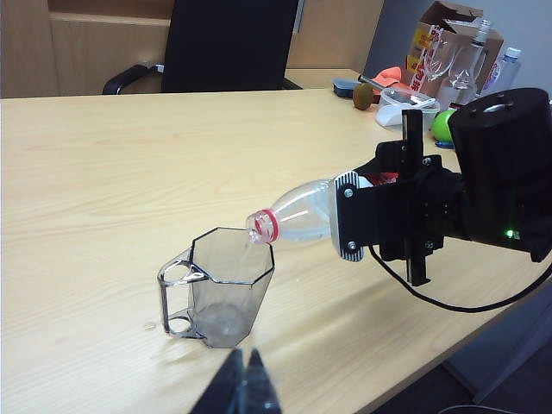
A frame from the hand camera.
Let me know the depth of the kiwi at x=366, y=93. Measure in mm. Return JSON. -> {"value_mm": 1064}
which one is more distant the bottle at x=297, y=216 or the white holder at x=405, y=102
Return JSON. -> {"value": "white holder"}
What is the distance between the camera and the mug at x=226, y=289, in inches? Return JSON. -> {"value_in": 13.5}
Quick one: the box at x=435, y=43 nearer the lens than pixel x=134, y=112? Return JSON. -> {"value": false}
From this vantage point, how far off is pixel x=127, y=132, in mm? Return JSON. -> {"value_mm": 730}
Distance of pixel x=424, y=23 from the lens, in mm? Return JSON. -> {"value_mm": 1169}
